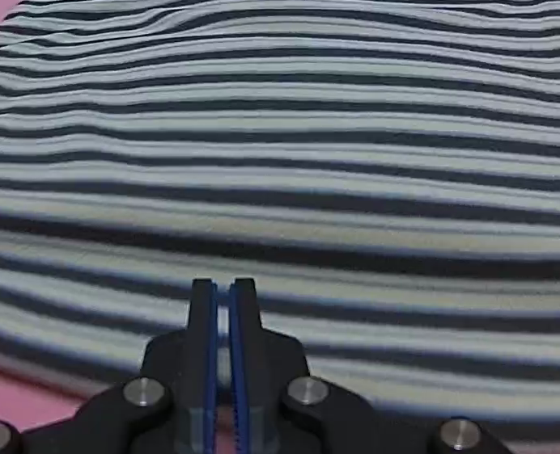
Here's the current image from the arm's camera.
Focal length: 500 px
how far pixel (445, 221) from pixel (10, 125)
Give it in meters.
0.218 m

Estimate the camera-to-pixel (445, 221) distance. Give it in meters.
0.167 m

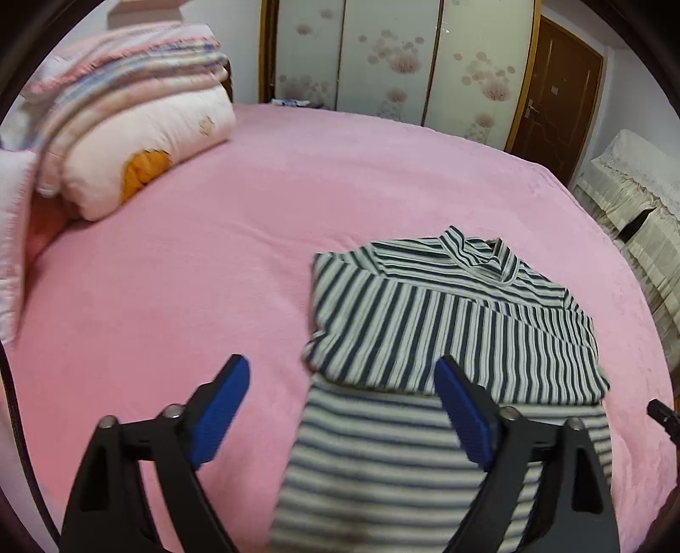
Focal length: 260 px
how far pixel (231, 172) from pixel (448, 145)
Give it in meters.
0.904 m

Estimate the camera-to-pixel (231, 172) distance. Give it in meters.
0.542 m

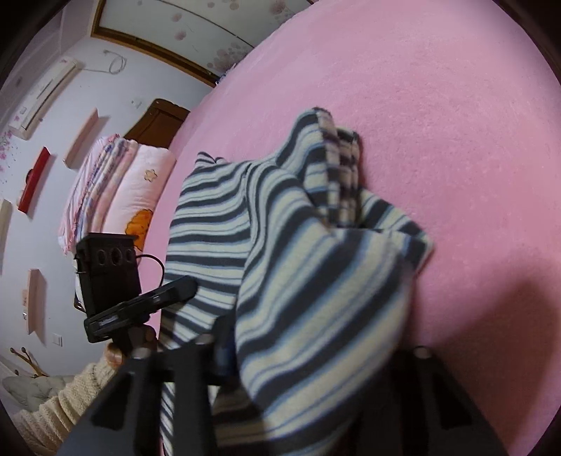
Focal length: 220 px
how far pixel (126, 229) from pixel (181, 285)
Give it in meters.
0.858 m

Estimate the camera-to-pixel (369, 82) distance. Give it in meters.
0.103 m

